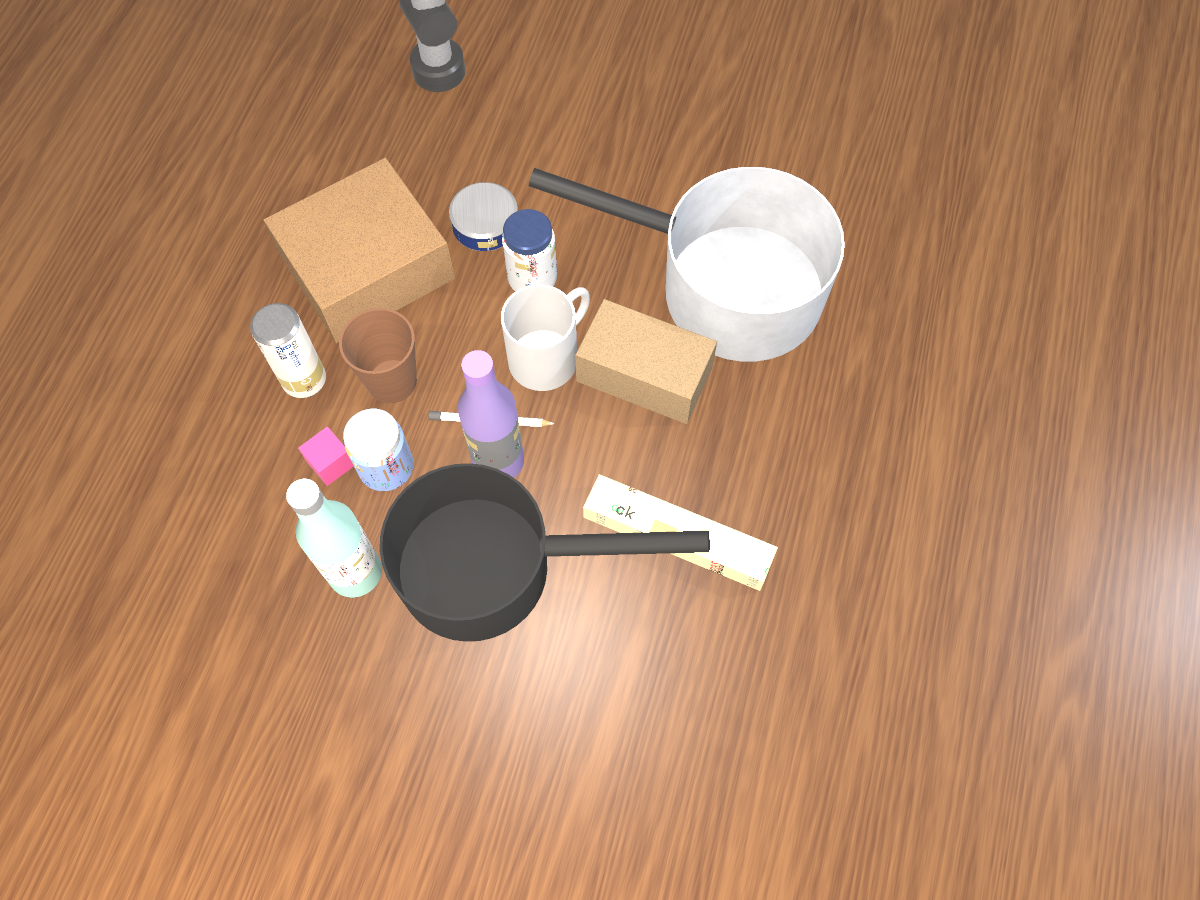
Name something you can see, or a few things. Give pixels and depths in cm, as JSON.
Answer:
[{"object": "jar", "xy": [378, 449], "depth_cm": 117.9}]

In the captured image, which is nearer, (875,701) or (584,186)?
(875,701)

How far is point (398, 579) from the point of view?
120.1cm

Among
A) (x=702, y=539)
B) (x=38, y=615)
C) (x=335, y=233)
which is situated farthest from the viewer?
(x=335, y=233)

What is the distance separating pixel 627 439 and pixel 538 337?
17.0 centimetres

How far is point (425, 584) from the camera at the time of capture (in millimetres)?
1213

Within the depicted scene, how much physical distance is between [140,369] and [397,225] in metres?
0.352

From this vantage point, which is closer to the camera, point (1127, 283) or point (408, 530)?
point (408, 530)

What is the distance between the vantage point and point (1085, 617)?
3.938ft

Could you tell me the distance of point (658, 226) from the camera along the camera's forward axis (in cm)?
127.5

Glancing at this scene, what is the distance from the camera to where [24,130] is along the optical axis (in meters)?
1.472

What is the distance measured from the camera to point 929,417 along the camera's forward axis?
1297mm

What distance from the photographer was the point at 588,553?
44.55 inches

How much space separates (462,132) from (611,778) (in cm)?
84.7

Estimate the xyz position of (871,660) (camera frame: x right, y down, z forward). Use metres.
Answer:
(0.289, 0.224, 1.182)

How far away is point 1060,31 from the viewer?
1.535m

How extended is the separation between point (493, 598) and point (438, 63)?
72.4 cm

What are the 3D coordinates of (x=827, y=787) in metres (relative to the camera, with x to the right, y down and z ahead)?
(0.231, 0.343, 1.130)
